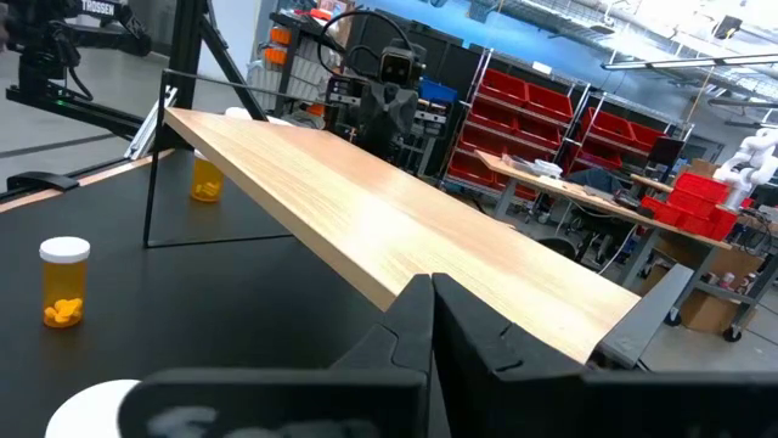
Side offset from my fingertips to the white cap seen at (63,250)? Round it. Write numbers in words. twenty-three centimetres to the left
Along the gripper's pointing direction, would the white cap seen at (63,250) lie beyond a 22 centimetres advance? no
